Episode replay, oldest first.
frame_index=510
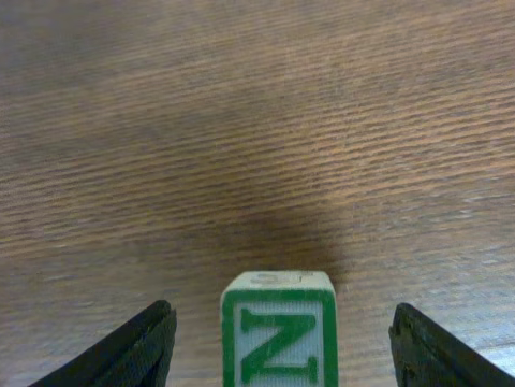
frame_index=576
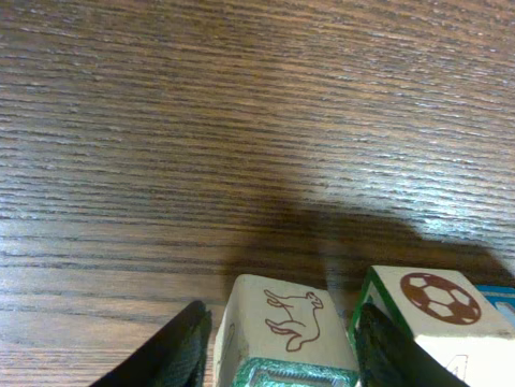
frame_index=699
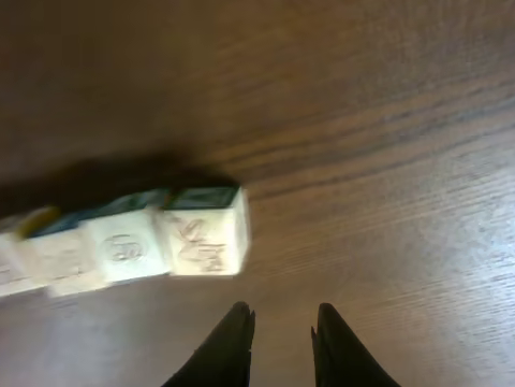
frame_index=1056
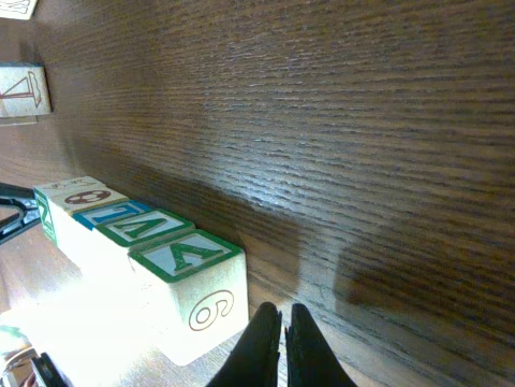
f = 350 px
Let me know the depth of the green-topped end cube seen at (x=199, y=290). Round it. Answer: Approximately 0.11 meters
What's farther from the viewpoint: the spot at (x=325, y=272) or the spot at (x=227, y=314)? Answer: The spot at (x=227, y=314)
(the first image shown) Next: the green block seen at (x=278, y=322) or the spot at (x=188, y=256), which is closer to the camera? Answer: The green block seen at (x=278, y=322)
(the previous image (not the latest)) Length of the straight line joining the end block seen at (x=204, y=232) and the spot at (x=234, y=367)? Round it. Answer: Approximately 0.08 meters
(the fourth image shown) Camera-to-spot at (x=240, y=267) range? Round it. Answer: Approximately 0.12 meters
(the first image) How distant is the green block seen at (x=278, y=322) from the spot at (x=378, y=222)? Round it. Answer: Approximately 0.05 meters
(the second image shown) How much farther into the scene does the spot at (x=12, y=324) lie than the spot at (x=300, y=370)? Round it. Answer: Approximately 0.03 meters
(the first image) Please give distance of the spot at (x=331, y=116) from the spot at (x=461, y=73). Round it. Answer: Approximately 0.05 meters
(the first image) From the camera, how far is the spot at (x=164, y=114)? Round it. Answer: Approximately 0.13 meters
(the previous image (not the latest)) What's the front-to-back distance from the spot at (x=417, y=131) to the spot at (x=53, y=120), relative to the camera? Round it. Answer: Approximately 0.02 meters
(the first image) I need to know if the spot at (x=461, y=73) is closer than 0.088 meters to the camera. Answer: No
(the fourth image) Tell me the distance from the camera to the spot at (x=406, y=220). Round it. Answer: Approximately 0.07 meters
